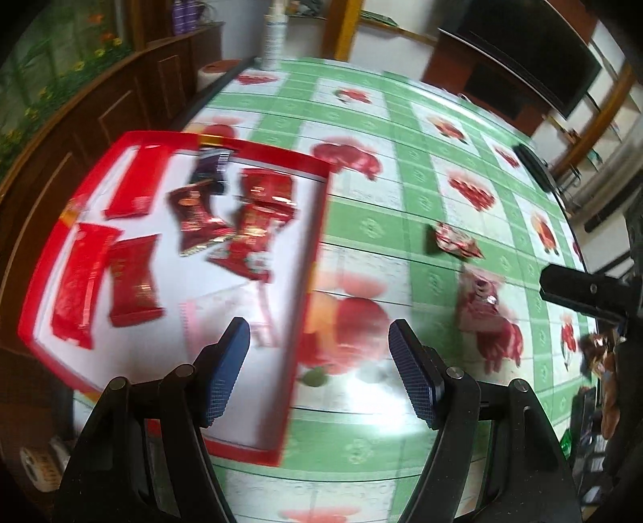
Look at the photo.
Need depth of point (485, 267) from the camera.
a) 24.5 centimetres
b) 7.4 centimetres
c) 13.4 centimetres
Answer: a
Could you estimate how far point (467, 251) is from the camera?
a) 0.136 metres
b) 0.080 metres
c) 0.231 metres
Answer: c
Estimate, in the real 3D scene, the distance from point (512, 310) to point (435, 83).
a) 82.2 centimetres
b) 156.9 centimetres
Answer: b
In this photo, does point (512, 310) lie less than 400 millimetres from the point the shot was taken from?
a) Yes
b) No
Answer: a
